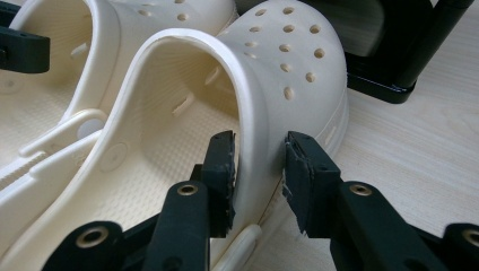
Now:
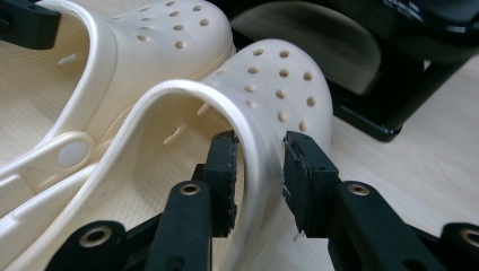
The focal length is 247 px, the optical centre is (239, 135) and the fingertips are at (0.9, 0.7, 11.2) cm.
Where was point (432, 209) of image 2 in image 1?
[461, 168]
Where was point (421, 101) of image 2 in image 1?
[433, 48]
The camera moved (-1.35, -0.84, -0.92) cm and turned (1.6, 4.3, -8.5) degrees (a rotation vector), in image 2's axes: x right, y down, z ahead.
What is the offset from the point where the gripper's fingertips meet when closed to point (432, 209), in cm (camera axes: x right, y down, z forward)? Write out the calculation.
Match in image 1: (461, 168)
Lens distortion: small
With the camera's turn undone = (461, 168) rotated by (-1.6, -4.3, 8.5) degrees = (424, 202)
Shift in x = 424 - 432 = -8 px, too small to triangulate
Depth by eye ≈ 18.9 cm
Right of the camera ≈ 15.0 cm
Down from the camera ≈ 5.8 cm
Offset = (right, down, depth) - fingertips = (15.0, 5.8, 18.9) - (0.9, 0.7, 11.2) = (14.1, 5.1, 7.7) cm
Between the fingers? no
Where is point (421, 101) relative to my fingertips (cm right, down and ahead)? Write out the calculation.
Match in image 1: (433, 48)
Lens distortion: small
With the camera's turn undone = (433, 48) rotated by (-1.6, -4.3, 8.5) degrees = (413, 87)
Shift in y = 87 - 101 = -14 px
Pixels from centre = 87 - 135 = -48 px
Depth = (focal length * move down - pixels from centre * move ahead) / shift = (247 * (-0.84) - (-48) * (-0.92)) / (-14) = (-207.48 - 44.16) / (-14) = -251.64 / (-14) = 18.0 cm
Right of the camera ≈ 13.5 cm
Down from the camera ≈ -2.5 cm
Offset = (right, down, depth) - fingertips = (13.5, -2.5, 18.0) - (0.9, 0.7, 11.2) = (12.6, -3.2, 6.8) cm
Between the fingers? no
